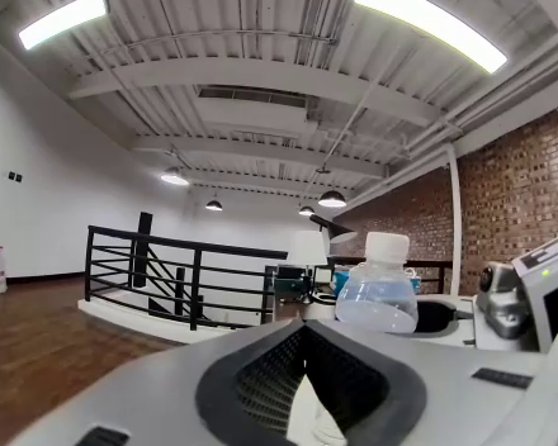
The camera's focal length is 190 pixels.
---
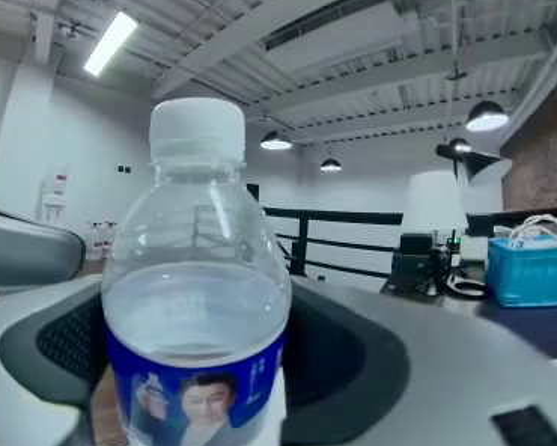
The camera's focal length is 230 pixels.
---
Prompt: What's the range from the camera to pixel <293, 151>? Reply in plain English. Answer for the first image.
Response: Relative to the camera, pixel <293, 151> sits at a depth of 11.0 feet.

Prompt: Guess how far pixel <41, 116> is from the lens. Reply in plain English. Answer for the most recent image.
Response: Seen from the camera, pixel <41, 116> lies at a depth of 4.9 feet.

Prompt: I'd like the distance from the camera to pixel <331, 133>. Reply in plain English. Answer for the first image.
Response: From where the picture was taken, pixel <331, 133> is about 8.7 feet away.

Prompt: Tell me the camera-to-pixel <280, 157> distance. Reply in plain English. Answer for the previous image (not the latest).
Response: Pixel <280, 157> lies at roughly 11.0 feet from the camera.

